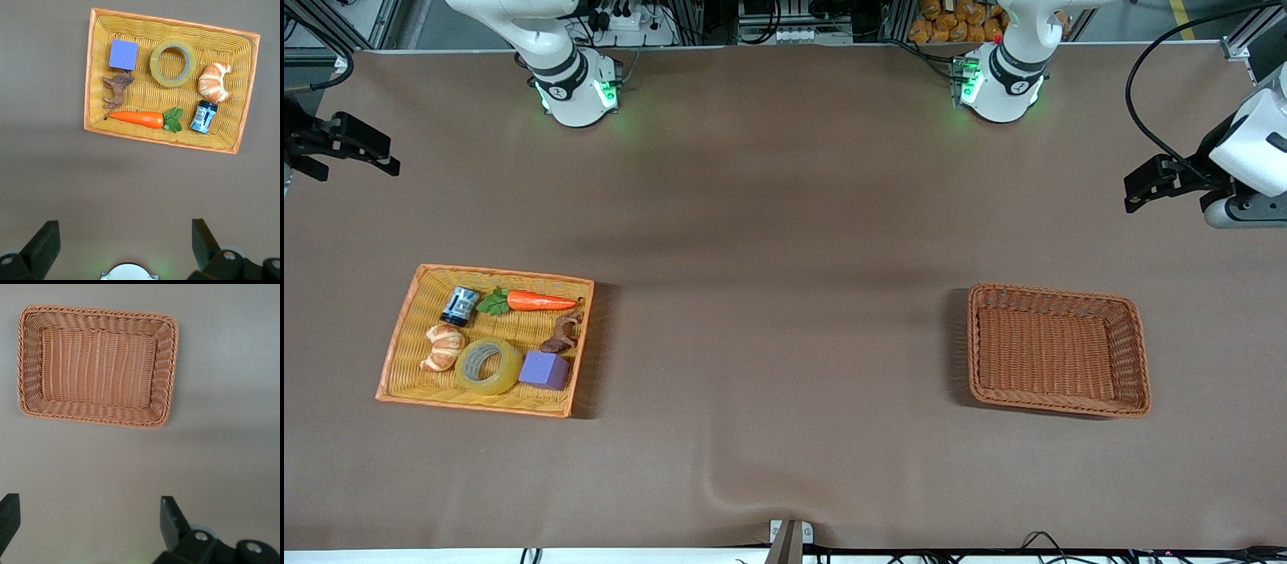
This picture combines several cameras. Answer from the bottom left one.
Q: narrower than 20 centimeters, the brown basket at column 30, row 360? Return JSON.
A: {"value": false}
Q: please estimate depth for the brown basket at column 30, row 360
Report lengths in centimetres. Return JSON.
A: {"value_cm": 55.5}
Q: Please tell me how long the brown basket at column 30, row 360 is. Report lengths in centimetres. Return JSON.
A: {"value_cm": 34.3}
